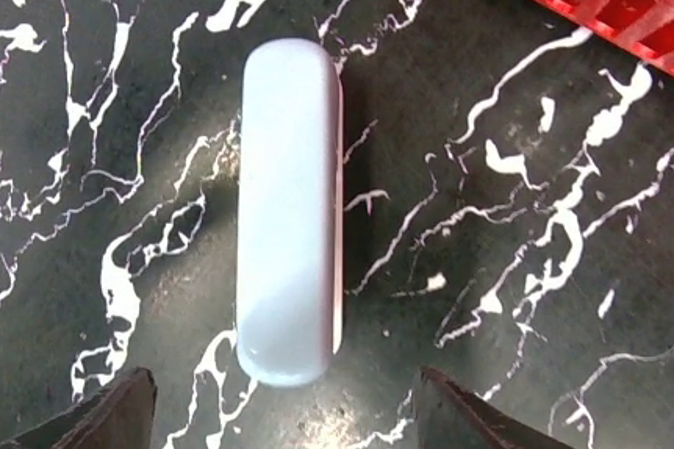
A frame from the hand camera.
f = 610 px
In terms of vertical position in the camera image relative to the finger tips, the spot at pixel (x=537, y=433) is further down.
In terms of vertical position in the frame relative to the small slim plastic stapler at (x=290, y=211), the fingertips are further down.
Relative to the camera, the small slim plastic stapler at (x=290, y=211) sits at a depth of 179 millimeters.
